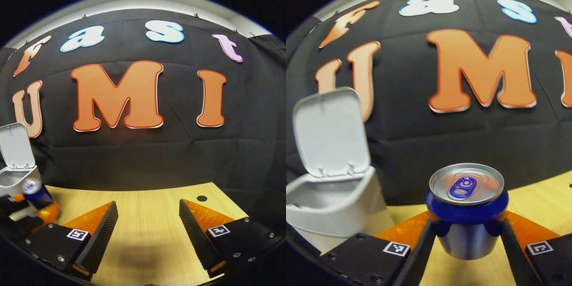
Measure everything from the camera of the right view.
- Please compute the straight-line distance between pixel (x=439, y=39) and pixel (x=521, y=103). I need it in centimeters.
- 38.5cm
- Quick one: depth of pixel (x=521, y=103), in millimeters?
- 423mm
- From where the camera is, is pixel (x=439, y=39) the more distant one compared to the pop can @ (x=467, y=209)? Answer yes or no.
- yes
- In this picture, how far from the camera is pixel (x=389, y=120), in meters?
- 0.457m
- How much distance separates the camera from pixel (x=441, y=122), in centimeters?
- 45.8cm
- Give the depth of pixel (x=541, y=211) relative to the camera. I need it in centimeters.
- 36.1cm
